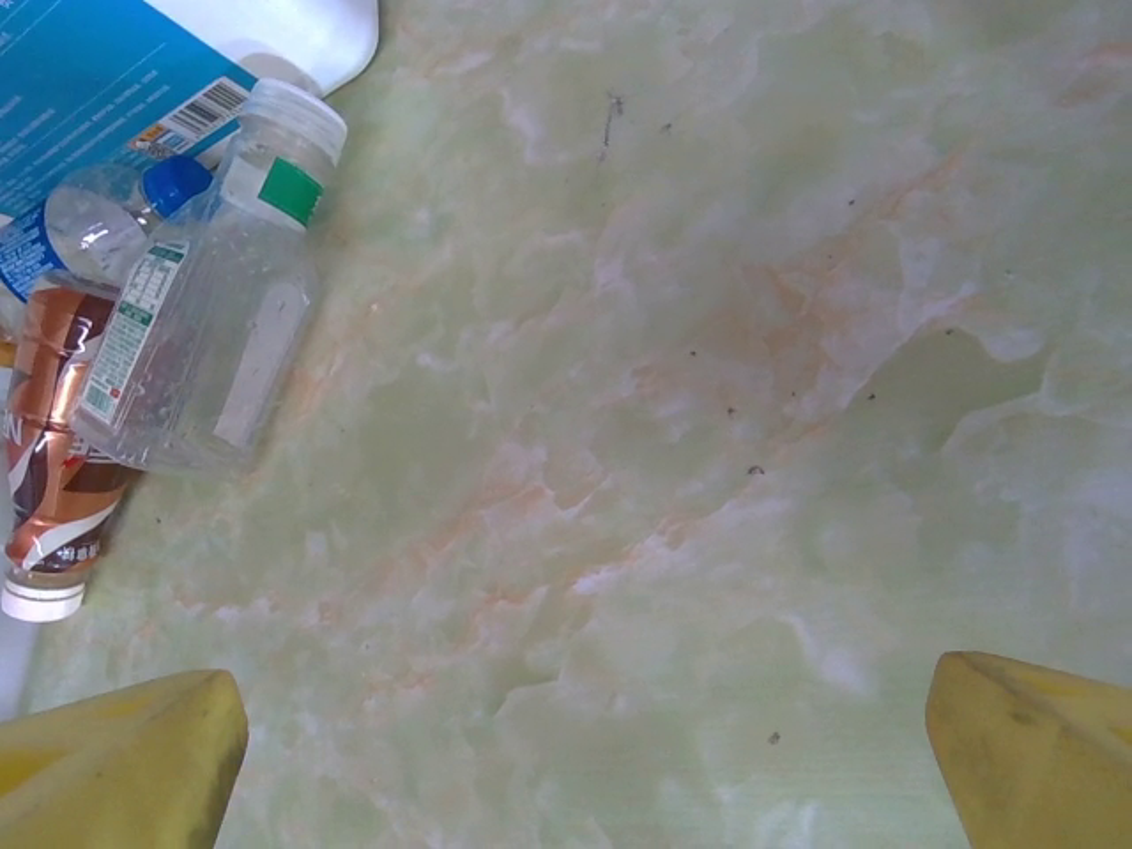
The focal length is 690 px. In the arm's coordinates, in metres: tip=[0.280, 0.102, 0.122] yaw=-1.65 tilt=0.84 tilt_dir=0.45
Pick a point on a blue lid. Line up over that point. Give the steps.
Blue lid: pixel (174, 181)
Where the gripper would land: (784, 649)
Offset right in the image ≈ -0.250 m
Offset up in the image ≈ 0.210 m
Image right, in the arm's axes = (cos(yaw), sin(yaw)) = (cos(-1.65), sin(-1.65)) = (-0.079, -0.997)
Image up, in the arm's axes = (-sin(yaw), cos(yaw)) = (0.997, -0.079)
Move = offset right · image right + offset up · image up = -0.250 · (-0.079, -0.997) + 0.210 · (0.997, -0.079) = (0.229, 0.233) m
Goal = tip + move = (0.280, 0.102) + (0.229, 0.233) = (0.509, 0.335) m
Length of the move = √(0.229² + 0.233²) = 0.327 m
Already lined up (within 0.02 m)? 0.327 ≥ 0.02, so no
